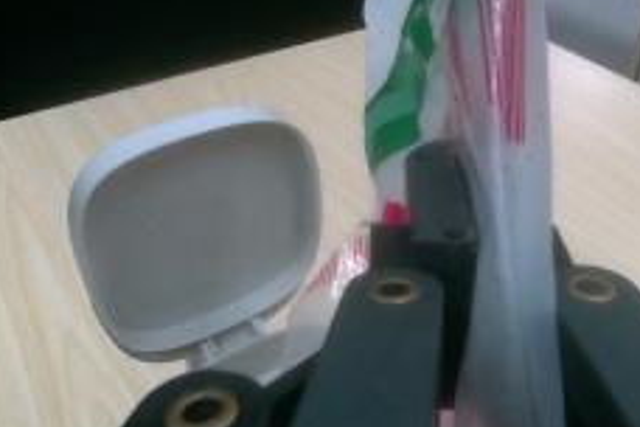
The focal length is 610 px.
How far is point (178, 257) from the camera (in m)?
0.184
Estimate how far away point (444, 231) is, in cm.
8.1
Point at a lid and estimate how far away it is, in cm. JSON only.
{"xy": [189, 231], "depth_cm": 18.2}
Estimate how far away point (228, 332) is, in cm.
20.5
